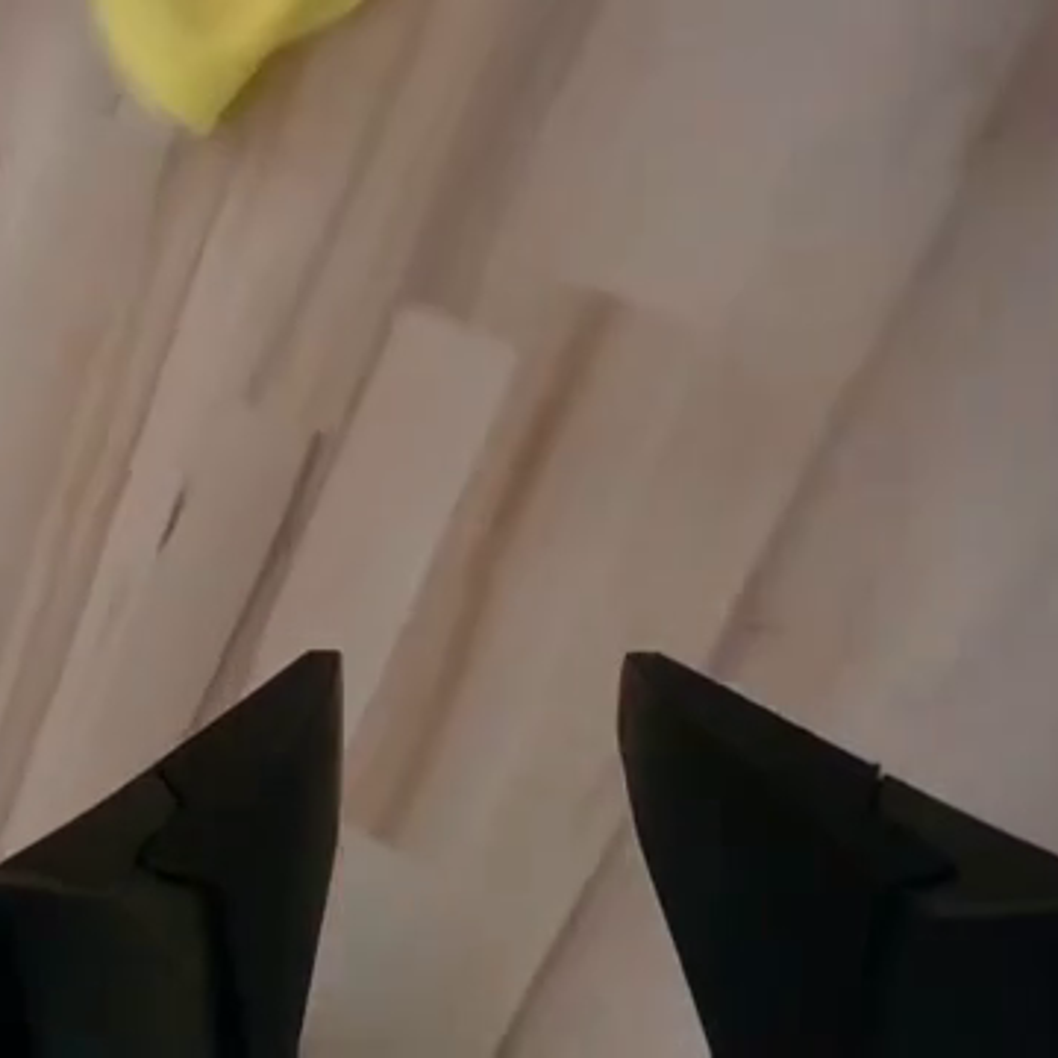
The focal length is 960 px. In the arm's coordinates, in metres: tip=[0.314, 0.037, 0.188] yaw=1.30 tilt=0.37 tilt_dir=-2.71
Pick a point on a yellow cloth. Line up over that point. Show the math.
Yellow cloth: at (192, 45)
Spot straight below the gripper: (583, 556)
Gap right in the image ≈ -0.106 m
Gap up in the image ≈ 0.145 m
Image right, in the arm's axes = (cos(yaw), sin(yaw)) = (cos(1.30), sin(1.30)) = (0.267, 0.964)
Image up, in the arm's axes = (-sin(yaw), cos(yaw)) = (-0.964, 0.267)
Move = gap right × image right + gap up × image up = -0.106 × (0.267, 0.964) + 0.145 × (-0.964, 0.267) = (-0.168, -0.063) m
New position = tip + move = (0.314, 0.037) + (-0.168, -0.063) = (0.146, -0.026) m
Length of the move = √((-0.168)² + (-0.063)²) = 0.179 m
Lined up already (within 0.02 m)? 0.179 ≥ 0.02, so no
